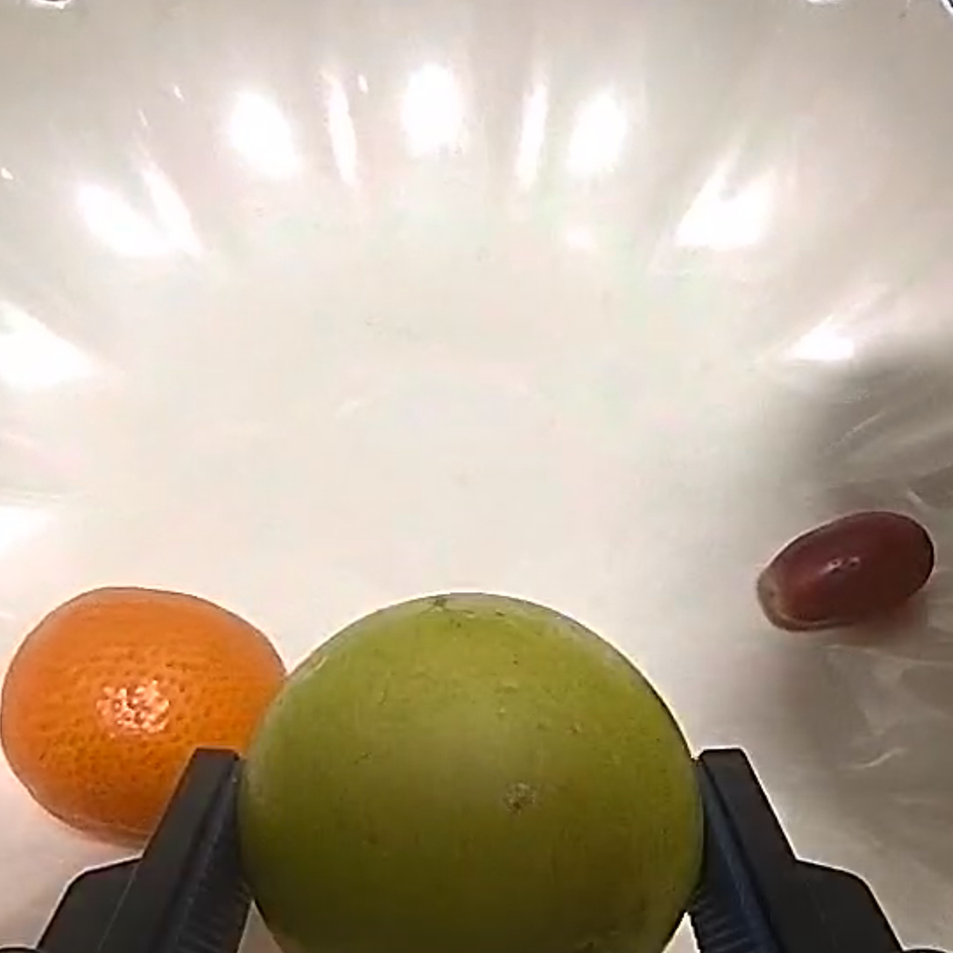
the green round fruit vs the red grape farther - the red grape
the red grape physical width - 2.0cm
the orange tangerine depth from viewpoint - 14.3cm
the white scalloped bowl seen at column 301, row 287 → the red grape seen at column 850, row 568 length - 13.1cm
